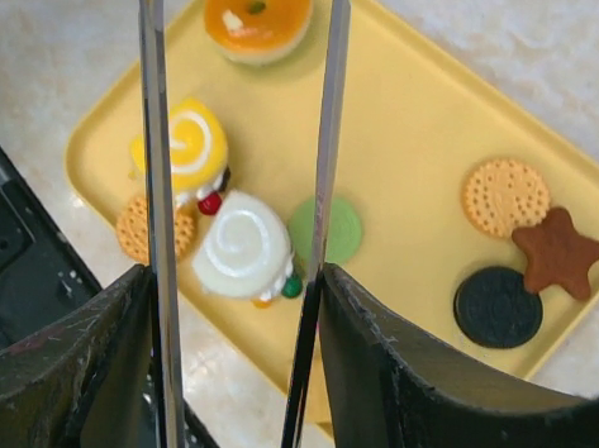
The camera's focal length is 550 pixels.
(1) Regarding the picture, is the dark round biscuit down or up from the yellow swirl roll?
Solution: Down
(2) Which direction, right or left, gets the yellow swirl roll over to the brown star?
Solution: Right
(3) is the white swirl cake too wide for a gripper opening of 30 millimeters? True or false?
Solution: True
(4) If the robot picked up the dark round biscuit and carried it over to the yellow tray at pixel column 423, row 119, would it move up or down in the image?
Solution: Up
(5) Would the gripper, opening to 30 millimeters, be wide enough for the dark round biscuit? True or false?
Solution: False
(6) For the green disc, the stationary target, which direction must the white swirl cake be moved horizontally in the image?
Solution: Right
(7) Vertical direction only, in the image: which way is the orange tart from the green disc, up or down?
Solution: Up
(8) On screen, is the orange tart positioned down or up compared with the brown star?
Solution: Up
